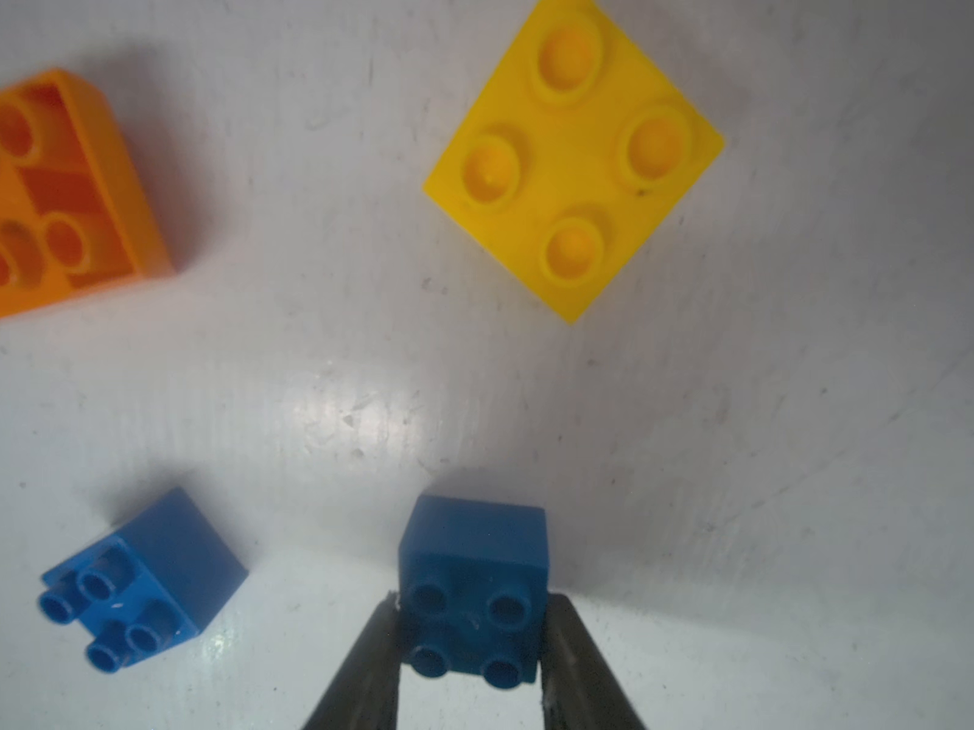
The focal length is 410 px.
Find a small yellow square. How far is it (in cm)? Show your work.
Position in the image: (573, 158)
Opposite edges: (488, 82), (656, 227)
Apparent size = √((656 - 488)² + (227 - 82)²) = 222 px
True size ≈ 3.2 cm
Distance = focal length · true size / apparent size = 410 · 3.2 / 222 = 5.9 cm
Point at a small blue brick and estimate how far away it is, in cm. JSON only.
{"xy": [471, 582], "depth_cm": 8.1}
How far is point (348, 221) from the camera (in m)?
0.079
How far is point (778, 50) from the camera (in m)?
0.064
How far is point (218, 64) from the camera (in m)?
0.074
